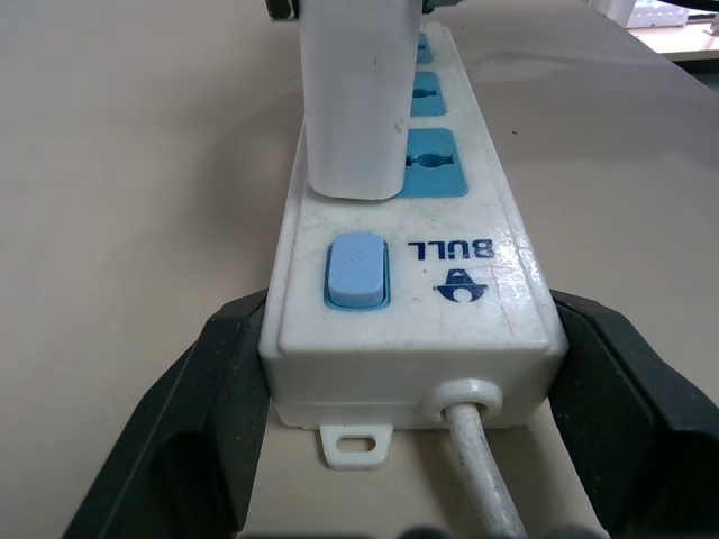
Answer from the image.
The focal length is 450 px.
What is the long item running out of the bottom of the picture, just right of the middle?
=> It is a power cord.
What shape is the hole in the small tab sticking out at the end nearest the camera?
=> The hole is a narrow slot with rounded ends.
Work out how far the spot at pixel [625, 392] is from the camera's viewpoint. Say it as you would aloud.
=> Six centimetres.
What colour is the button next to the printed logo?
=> The button is light blue.
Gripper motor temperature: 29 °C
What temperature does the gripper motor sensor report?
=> The gripper motor sensor reports 29 °C.
